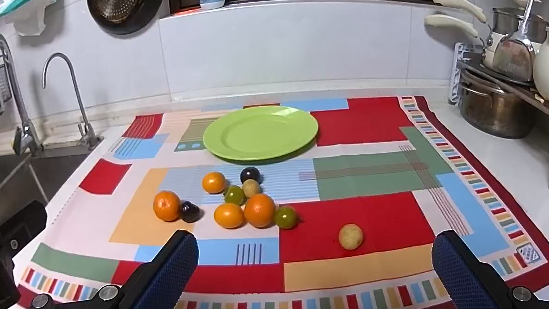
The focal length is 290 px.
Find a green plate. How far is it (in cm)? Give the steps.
Pixel: (255, 132)
Opposite edges: (203, 139), (317, 127)
Apparent span = sqrt((317 - 203)^2 + (139 - 127)^2) = 115 px
Actual span: about 21.7 cm
Distance from the camera = focal length * actual span / apparent span = 290 * 21.7 / 115 = 54.7 cm
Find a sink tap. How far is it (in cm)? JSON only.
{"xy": [85, 130], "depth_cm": 53.8}
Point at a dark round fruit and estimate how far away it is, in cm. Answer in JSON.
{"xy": [250, 172], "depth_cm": 40.3}
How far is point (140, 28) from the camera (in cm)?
53.0
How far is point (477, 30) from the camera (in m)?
0.579
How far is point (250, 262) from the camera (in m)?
0.292
